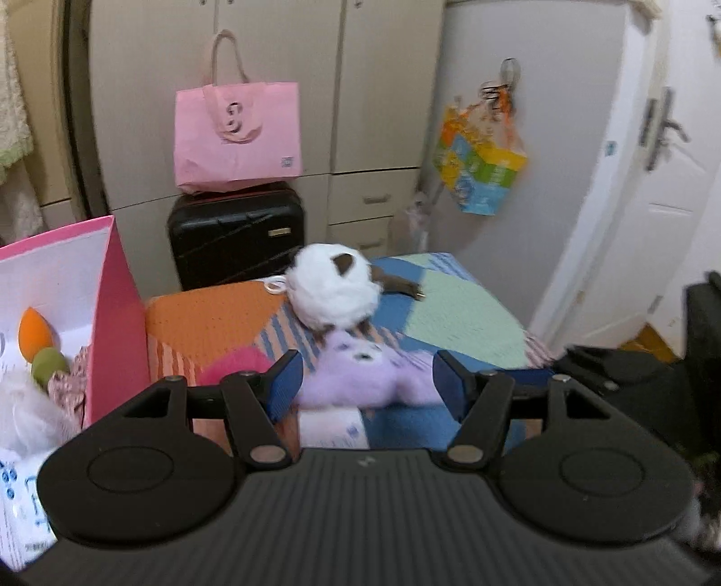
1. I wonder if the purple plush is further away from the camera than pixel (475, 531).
Yes.
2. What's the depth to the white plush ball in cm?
26.5 cm.
